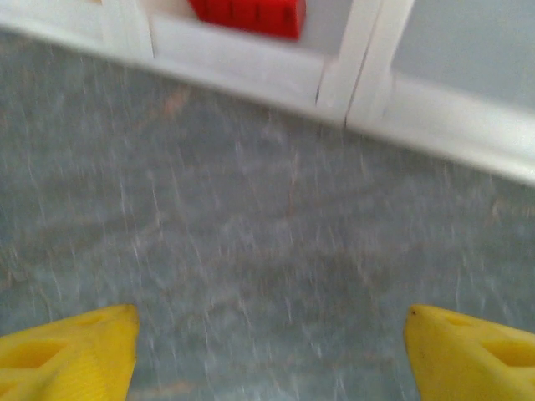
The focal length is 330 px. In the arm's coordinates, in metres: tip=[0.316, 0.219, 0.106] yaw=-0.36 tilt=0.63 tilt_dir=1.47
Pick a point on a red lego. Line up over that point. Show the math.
Red lego: at (279, 18)
Going straight down, the gripper lands at: (301, 285)
Offset right in the picture ≈ -0.005 m
Offset up in the picture ≈ 0.139 m
Picture right, in the arm's axes = (cos(yaw), sin(yaw)) = (cos(-0.36), sin(-0.36)) = (0.936, -0.352)
Picture up, in the arm's axes = (-sin(yaw), cos(yaw)) = (0.352, 0.936)
Move = offset right * picture right + offset up * picture up = -0.005 * (0.936, -0.352) + 0.139 * (0.352, 0.936) = (0.044, 0.132) m
Goal = tip + move = (0.316, 0.219) + (0.044, 0.132) = (0.360, 0.351) m
Distance to move = sqrt(0.044^2 + 0.132^2) = 0.139 m
Already lined up (within 0.02 m)? 0.139 >= 0.02, so no
